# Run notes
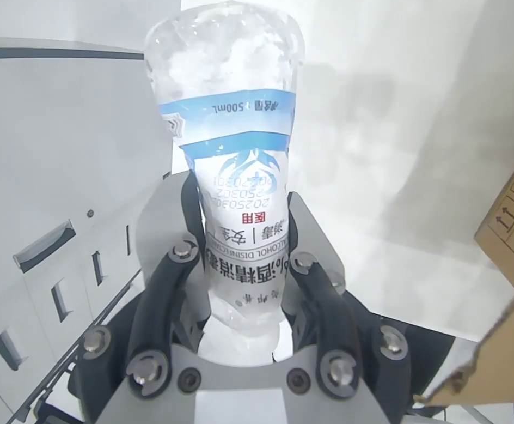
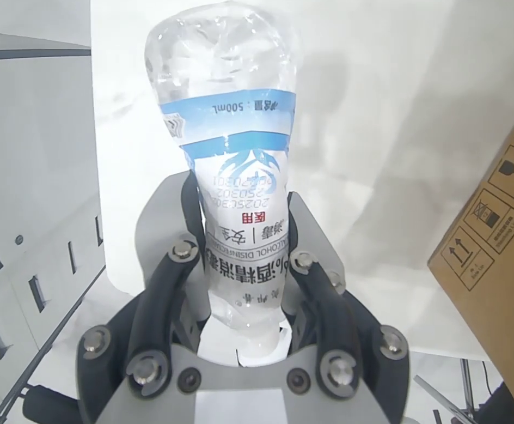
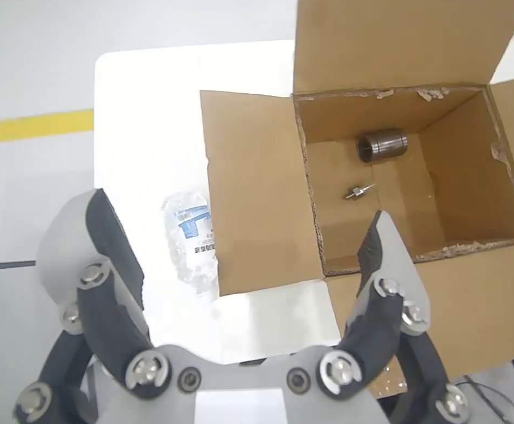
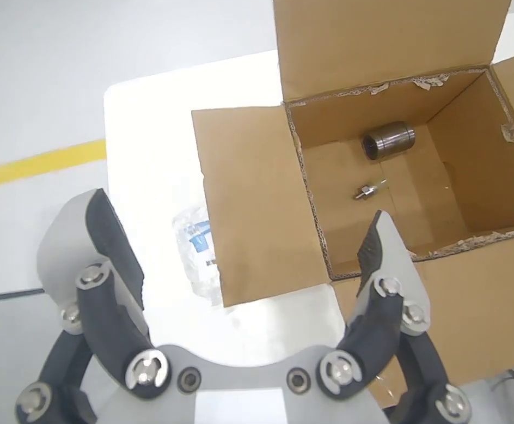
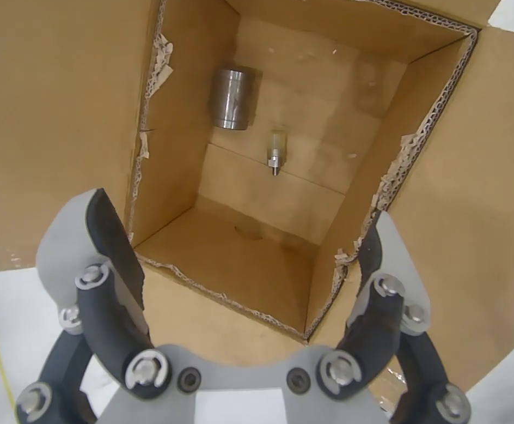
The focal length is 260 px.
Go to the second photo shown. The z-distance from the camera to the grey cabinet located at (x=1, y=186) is 436 millimetres.
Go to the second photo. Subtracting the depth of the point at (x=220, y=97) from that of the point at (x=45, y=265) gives 559 millimetres.
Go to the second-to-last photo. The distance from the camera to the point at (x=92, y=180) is 1127 millimetres.
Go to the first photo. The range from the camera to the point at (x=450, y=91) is 211 millimetres.
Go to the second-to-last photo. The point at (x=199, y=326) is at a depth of 444 millimetres.
